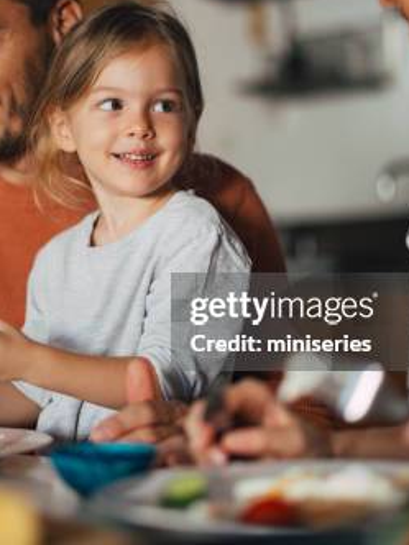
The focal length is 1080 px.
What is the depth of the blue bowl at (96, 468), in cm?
86.3
